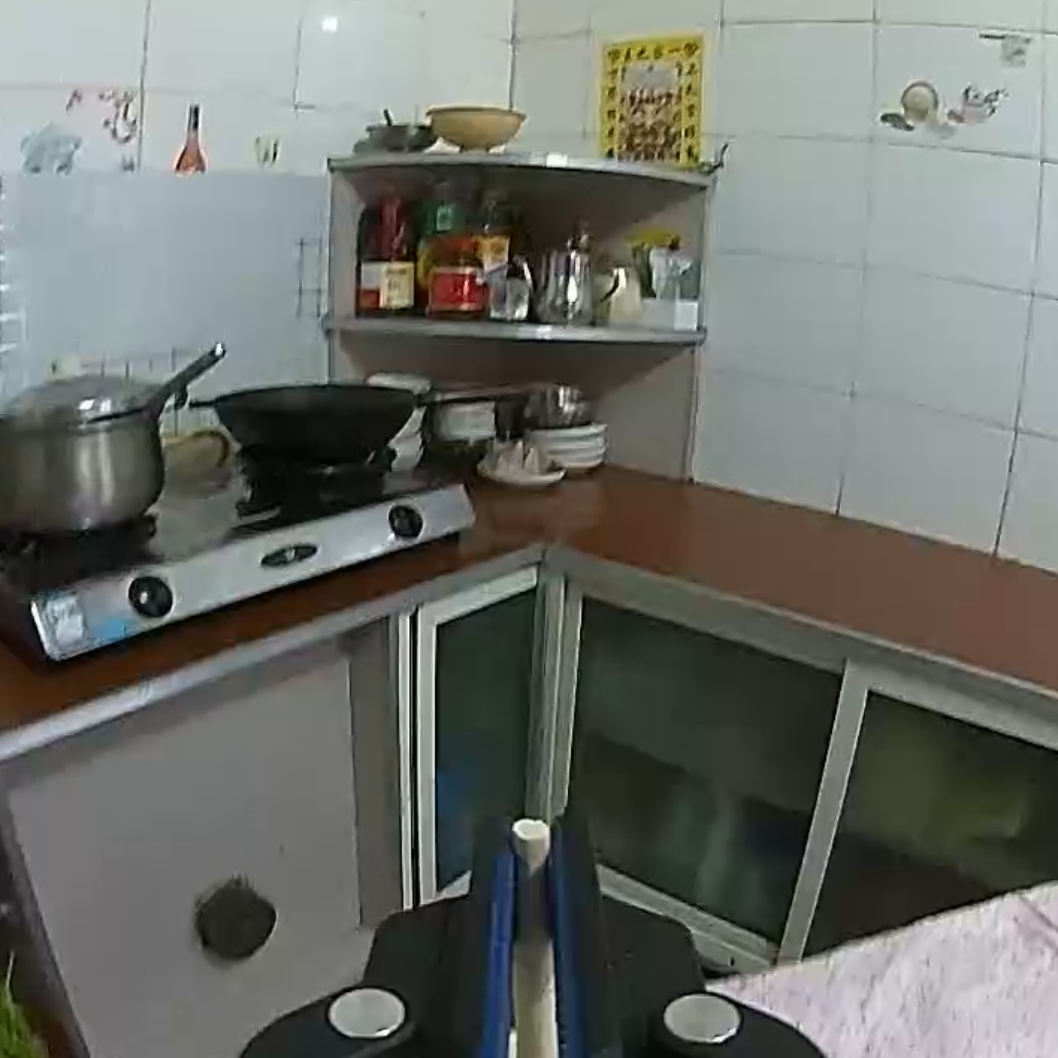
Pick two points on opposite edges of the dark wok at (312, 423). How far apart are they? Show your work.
Physical span ≈ 27.6 cm
Endpoints: (221, 423), (404, 423)
Span in the image = 404 - 221 = 183 px
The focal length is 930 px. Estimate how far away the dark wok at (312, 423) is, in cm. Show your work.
Depth = focal length · physical span / span in the image = 930 · 27.6 / 183 = 140.3 cm
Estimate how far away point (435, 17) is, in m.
1.685
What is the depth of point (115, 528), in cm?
107.1
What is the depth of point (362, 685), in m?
1.310
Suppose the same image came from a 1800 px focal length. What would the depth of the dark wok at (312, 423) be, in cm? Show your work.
Depth = focal length · physical span / span in the image = 1800 · 27.6 / 183 = 271.5 cm
